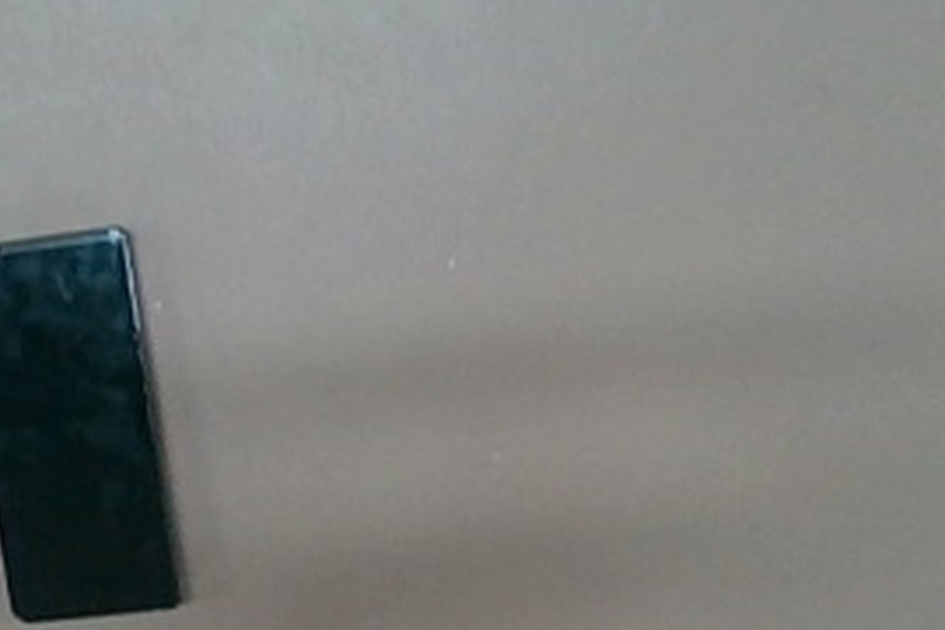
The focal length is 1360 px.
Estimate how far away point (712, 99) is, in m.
0.517
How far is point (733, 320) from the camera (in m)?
0.535
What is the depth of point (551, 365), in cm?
54.4
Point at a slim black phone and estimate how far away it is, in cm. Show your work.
Location: (50, 302)
Endpoints: (38, 238), (96, 615)
Apparent size = √((96 - 38)² + (615 - 238)²) = 381 px
Real size ≈ 15.8 cm
Distance = focal length × real size / apparent size = 1360 × 15.8 / 381 = 56.4 cm
